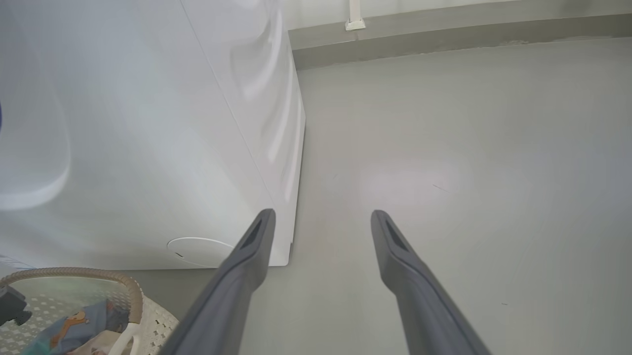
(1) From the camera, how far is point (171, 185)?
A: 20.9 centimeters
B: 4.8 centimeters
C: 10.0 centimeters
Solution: A
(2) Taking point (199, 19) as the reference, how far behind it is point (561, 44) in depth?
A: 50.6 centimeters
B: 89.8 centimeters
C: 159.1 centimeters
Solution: A
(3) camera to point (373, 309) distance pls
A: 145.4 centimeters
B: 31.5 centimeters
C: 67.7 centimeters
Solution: B
